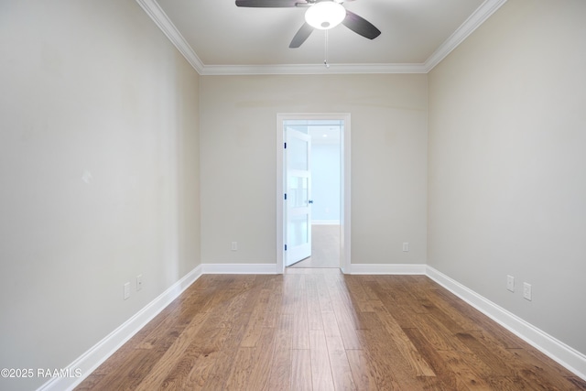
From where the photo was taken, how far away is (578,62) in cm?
158

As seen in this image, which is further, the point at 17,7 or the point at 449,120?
the point at 449,120

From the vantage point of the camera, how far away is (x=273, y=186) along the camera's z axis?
346 cm

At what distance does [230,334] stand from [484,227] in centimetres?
238

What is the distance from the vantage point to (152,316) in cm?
228

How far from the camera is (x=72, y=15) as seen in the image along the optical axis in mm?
1500

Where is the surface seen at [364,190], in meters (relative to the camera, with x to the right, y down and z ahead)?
(0.95, -0.07, 3.44)

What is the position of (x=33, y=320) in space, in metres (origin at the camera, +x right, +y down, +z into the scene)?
(-1.26, 0.61, 1.26)

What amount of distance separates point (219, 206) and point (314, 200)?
17.7 feet

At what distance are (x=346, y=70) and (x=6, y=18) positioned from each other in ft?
10.1

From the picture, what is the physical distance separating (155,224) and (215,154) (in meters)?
1.39

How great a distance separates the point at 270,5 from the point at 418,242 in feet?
10.2

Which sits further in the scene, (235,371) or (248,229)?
(248,229)

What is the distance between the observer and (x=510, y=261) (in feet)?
6.84

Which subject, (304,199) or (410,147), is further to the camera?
(304,199)

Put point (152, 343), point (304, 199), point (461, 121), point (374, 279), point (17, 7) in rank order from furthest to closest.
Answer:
1. point (304, 199)
2. point (374, 279)
3. point (461, 121)
4. point (152, 343)
5. point (17, 7)

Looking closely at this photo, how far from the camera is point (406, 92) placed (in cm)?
342

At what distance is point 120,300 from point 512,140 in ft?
10.5

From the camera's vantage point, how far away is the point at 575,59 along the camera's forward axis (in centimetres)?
159

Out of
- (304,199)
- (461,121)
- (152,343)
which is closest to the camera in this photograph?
(152,343)

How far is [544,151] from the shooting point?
1.78 metres

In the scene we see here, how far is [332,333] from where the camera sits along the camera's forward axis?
2002 mm

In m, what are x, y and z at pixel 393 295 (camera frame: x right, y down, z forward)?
(1.06, 1.05, 2.75)
